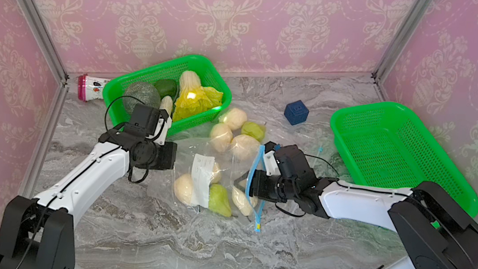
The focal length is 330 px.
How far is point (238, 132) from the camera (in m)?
1.018
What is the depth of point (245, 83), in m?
1.206
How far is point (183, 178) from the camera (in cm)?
89.3
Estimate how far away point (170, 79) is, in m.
1.160
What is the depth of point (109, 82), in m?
1.081
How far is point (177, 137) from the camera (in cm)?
104.9
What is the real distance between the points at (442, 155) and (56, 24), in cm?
122.4
